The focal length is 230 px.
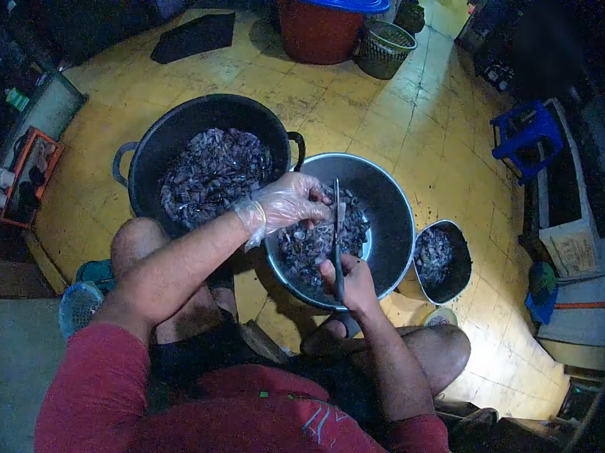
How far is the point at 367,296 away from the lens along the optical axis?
0.350 m

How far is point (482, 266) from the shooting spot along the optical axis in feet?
2.764

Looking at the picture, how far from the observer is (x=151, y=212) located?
513 mm

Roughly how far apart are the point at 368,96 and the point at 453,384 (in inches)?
54.78

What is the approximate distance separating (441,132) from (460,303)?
0.822 m

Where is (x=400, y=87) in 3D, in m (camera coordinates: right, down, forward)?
(0.540, -0.740, 0.997)

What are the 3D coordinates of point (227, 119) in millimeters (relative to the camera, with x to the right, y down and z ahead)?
(-213, -319, 607)

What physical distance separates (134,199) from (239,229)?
383mm

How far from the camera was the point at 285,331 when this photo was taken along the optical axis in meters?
0.705

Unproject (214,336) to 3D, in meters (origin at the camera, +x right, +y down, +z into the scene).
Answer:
(-0.163, 0.211, 0.383)

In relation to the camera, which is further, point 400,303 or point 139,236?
point 400,303

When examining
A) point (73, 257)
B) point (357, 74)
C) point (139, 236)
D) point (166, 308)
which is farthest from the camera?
point (357, 74)

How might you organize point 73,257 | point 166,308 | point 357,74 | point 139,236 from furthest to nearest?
point 357,74 > point 73,257 > point 139,236 > point 166,308

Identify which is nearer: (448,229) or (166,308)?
(166,308)

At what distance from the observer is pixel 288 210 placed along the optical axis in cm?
31.7

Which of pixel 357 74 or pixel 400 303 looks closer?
pixel 400 303

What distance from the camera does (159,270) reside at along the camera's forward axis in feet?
0.793

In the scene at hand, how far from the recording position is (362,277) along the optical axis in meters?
0.364

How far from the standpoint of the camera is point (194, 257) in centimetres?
26.3

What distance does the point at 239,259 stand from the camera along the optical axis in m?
0.745

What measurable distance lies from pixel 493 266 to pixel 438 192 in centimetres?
50.2

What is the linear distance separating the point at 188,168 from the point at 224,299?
15.83 inches

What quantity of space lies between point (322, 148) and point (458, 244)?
0.605m
